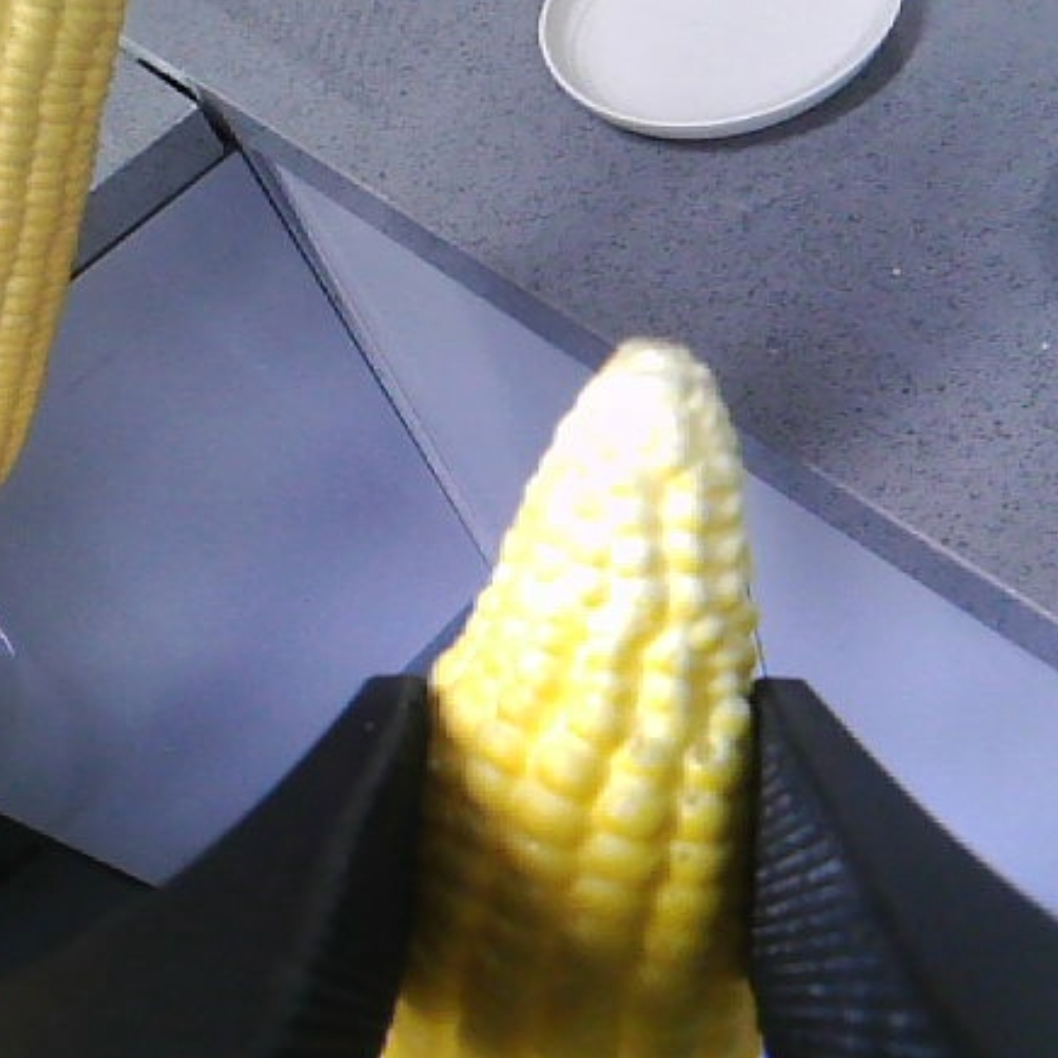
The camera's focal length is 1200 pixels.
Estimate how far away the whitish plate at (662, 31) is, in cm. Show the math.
Real size ≈ 19.3 cm
Opposite edges: (539, 31), (891, 31)
Apparent size = 891 − 539 = 352 px
Depth = focal length × real size / apparent size = 1200 × 19.3 / 352 = 65.8 cm
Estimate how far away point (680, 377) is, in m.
0.111
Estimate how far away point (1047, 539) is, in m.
0.470
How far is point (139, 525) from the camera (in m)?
0.917
